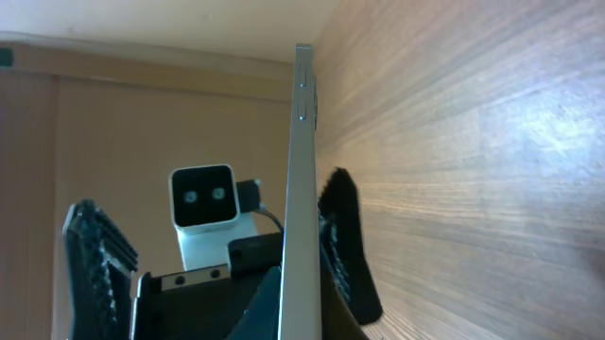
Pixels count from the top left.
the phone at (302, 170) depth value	85 mm.
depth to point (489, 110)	252 mm.
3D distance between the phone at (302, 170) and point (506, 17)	255 mm.
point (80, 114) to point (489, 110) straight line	821 mm.
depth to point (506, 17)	240 mm.
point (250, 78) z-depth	810 mm.
